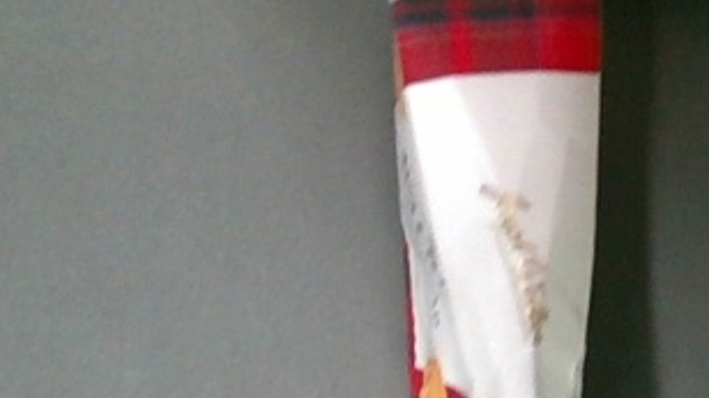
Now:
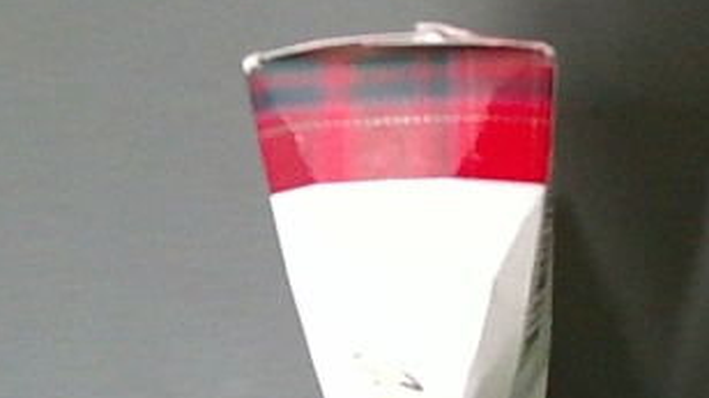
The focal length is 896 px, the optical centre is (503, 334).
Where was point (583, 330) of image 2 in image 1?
hidden
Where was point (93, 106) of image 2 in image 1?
out of view
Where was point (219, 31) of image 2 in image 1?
[42, 63]
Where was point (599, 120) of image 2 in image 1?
hidden
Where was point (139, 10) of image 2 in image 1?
out of view
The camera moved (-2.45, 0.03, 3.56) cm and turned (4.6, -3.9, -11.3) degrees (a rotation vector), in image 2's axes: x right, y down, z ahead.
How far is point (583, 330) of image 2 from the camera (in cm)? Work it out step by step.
Match in image 1: hidden, so can't triangulate
Estimated depth ≈ 23.6 cm
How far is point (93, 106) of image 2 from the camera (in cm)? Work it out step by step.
Match in image 1: out of view, so can't triangulate
Estimated depth ≈ 24.0 cm
